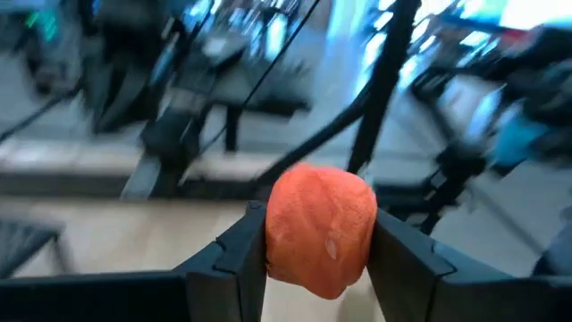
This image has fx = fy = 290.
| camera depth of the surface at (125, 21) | 29 centimeters. |
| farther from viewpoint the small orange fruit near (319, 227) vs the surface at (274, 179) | The surface at (274, 179). |
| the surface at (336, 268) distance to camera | 9 centimeters. |
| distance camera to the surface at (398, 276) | 8 centimeters. |
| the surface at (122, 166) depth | 64 centimeters. |
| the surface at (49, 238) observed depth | 30 centimeters. |
